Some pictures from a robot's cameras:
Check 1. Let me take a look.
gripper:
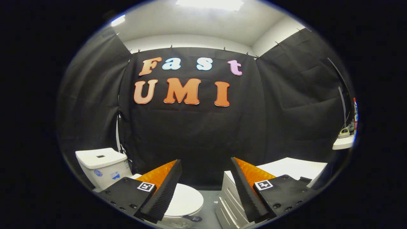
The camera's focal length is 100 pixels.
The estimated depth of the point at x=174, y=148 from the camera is one hundred ten centimetres.
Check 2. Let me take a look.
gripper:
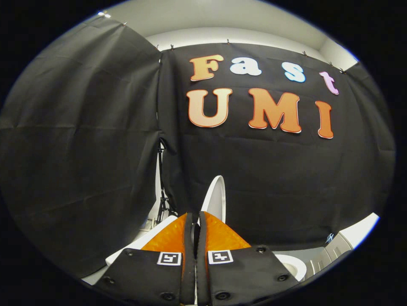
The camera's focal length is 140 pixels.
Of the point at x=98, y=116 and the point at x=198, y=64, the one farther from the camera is the point at x=198, y=64.
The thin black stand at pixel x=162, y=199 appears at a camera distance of one hundred nineteen centimetres.
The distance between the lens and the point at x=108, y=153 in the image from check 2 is sixty-four centimetres.
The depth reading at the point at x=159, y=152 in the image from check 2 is one hundred thirteen centimetres.
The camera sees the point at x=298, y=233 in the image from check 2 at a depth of eighty-six centimetres.
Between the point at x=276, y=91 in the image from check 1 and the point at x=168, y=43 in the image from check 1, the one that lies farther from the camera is the point at x=168, y=43 in the image from check 1.
